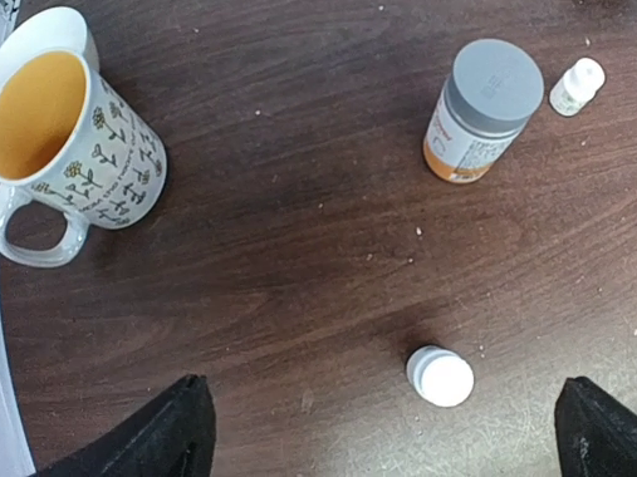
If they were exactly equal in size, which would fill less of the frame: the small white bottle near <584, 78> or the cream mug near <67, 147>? the small white bottle
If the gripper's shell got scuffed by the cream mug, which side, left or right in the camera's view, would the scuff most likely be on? left
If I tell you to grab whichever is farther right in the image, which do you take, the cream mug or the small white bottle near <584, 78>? the small white bottle
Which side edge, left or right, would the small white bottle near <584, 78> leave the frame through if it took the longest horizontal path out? left
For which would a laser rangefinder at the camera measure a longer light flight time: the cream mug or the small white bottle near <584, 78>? the small white bottle
